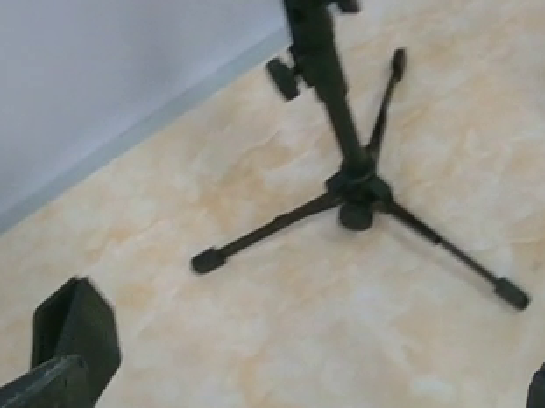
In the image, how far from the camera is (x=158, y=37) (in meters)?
0.585

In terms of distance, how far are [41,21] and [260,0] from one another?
6.73 inches

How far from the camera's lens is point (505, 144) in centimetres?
50.0

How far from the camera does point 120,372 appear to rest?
19.30 inches

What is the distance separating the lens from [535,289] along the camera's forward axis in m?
0.440

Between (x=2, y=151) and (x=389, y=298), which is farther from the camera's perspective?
(x=2, y=151)

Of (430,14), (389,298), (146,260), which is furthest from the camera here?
(430,14)

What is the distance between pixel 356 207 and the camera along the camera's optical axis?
1.526 ft

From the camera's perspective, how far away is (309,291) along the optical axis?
19.01 inches

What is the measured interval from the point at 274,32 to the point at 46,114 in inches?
7.52

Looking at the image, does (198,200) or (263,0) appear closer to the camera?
(198,200)

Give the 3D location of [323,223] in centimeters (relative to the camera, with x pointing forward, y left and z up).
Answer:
(50.7, -3.4, -1.4)

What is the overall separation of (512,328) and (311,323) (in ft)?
0.400

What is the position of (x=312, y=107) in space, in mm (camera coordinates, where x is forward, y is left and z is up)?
(562, -30, 69)

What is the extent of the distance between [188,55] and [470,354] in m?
0.324

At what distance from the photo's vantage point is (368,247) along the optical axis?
48.7cm

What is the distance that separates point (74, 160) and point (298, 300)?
0.233 metres

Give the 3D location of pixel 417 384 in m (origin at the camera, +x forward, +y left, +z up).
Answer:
(0.430, -0.085, -0.105)

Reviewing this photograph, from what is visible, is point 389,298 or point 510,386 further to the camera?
point 389,298

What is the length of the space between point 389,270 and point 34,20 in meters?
0.289

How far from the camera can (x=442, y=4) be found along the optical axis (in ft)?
1.899

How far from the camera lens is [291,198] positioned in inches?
20.65

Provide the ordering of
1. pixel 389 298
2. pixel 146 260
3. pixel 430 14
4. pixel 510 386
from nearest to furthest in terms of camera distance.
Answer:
pixel 510 386
pixel 389 298
pixel 146 260
pixel 430 14
